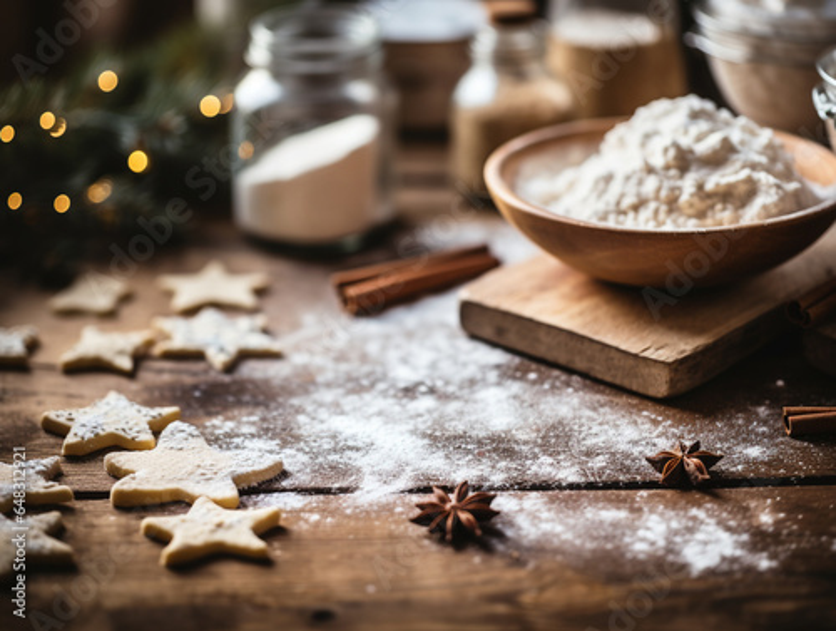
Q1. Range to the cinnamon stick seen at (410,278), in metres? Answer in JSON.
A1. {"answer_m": 0.757}

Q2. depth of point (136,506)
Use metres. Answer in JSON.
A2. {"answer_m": 0.601}

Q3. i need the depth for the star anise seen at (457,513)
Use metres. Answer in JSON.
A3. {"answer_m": 0.582}

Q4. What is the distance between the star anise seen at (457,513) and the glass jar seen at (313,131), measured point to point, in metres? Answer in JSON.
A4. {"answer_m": 0.291}

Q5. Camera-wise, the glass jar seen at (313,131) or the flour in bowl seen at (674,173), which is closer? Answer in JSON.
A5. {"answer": "flour in bowl"}

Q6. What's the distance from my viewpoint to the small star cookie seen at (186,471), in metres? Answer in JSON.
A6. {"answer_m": 0.611}

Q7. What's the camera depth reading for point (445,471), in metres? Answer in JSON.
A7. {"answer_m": 0.619}

